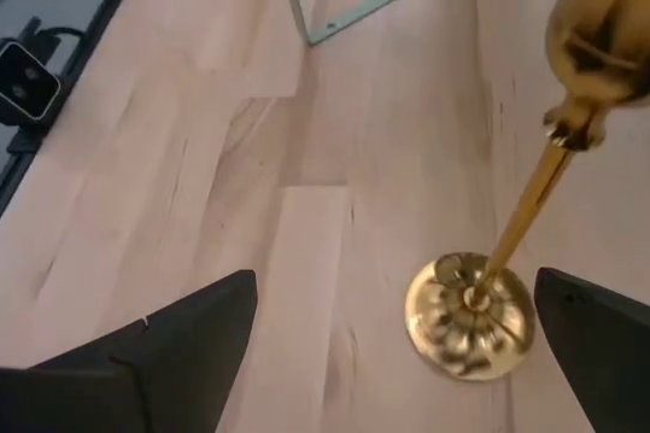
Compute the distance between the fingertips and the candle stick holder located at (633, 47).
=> 76mm
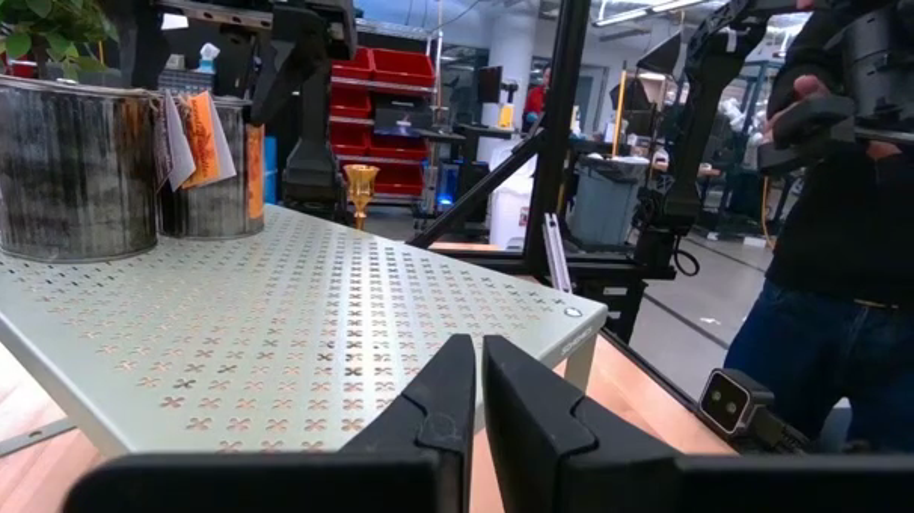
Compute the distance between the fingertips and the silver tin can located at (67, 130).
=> 257mm
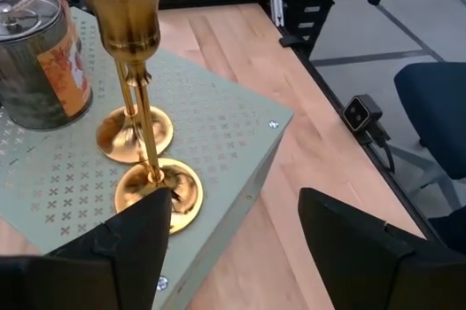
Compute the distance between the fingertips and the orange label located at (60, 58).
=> 191mm
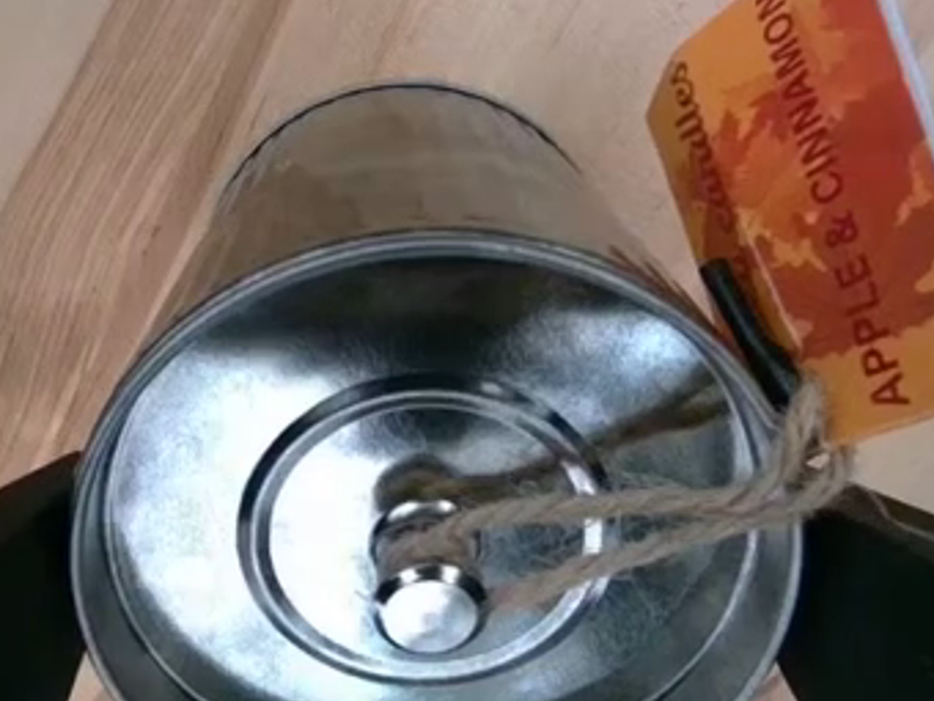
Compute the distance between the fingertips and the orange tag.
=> 58mm
